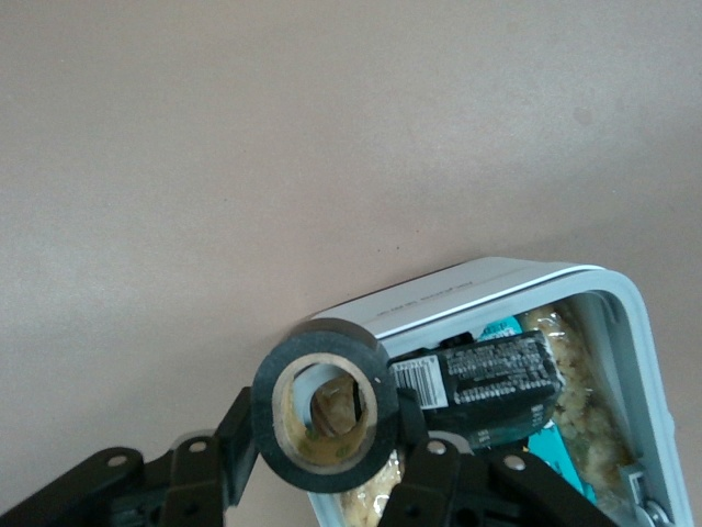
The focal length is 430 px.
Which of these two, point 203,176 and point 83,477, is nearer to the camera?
point 83,477

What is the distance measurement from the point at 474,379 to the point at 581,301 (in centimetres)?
7.0

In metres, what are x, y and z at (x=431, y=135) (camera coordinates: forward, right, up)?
(0.273, 0.050, 0.085)

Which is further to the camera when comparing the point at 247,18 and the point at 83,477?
the point at 247,18

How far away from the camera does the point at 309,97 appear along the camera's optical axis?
0.265 meters

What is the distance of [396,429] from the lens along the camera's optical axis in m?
0.137

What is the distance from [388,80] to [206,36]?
115 mm

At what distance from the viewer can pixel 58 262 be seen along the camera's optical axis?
0.264m

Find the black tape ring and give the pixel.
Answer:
(263, 413)

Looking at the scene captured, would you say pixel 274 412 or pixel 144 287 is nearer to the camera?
pixel 274 412

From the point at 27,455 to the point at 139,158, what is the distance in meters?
0.205

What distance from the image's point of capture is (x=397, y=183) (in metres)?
0.274

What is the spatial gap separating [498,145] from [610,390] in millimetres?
162

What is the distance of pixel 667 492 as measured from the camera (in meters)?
0.174

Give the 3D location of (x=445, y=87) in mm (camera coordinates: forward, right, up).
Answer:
(271, 58, 116)

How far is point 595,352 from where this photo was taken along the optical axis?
0.633ft

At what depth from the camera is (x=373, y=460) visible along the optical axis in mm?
138

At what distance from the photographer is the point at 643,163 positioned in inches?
11.23
